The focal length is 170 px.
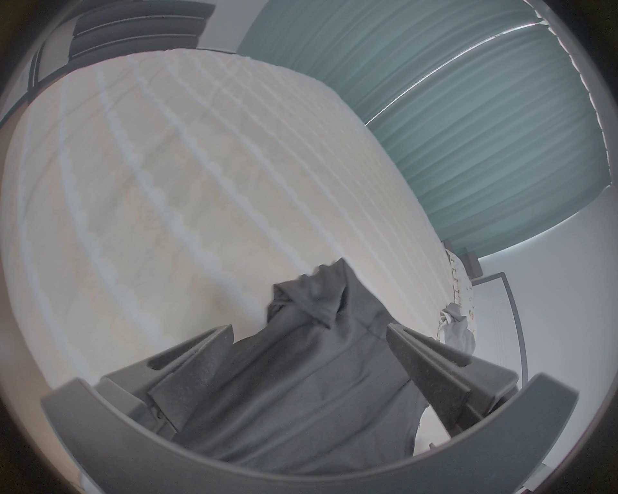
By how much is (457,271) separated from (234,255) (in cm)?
144.6

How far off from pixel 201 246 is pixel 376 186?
0.528 metres

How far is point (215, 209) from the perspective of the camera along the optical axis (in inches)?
6.43

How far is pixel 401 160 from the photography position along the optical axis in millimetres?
1200

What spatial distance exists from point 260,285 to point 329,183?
0.243 metres

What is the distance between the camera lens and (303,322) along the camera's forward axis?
0.173m

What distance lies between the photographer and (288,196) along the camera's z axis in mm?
236

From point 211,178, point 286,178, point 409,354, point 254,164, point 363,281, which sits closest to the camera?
point 409,354

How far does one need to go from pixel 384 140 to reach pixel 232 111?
1375mm

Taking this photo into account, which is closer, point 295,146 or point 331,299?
point 331,299

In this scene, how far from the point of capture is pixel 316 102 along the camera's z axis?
0.516m

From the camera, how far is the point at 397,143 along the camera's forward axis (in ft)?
3.729

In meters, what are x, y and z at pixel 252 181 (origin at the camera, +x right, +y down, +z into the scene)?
(-0.073, -0.086, 0.205)

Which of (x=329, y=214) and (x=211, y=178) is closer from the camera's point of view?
(x=211, y=178)

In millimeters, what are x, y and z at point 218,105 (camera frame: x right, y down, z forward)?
(-154, -244, 212)

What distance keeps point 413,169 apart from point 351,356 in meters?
1.527

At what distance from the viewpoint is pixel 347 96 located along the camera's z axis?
41.84 inches

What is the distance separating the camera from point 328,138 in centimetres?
41.5

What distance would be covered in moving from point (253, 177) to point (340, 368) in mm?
271

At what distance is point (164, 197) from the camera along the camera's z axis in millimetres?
131

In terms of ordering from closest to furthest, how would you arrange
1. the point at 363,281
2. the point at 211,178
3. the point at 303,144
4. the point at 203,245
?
the point at 203,245, the point at 211,178, the point at 363,281, the point at 303,144

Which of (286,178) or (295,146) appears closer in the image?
(286,178)

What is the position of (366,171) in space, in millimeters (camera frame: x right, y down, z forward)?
(187, -244, 495)
